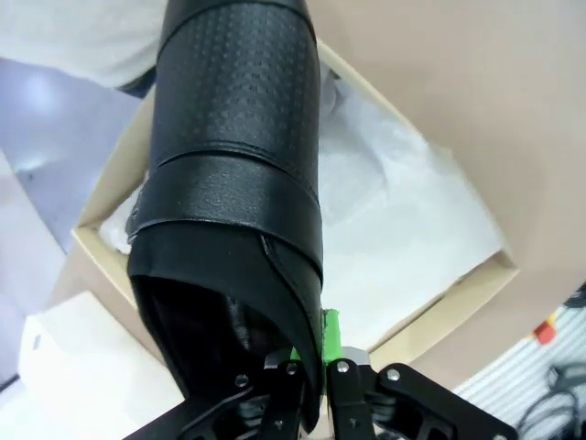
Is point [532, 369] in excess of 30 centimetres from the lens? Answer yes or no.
yes
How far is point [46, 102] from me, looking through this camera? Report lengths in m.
1.54 metres
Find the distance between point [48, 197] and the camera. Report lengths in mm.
1704 millimetres
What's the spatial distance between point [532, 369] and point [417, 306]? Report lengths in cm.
42 centimetres
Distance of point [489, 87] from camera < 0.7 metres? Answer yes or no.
yes
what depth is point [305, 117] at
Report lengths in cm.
11 centimetres
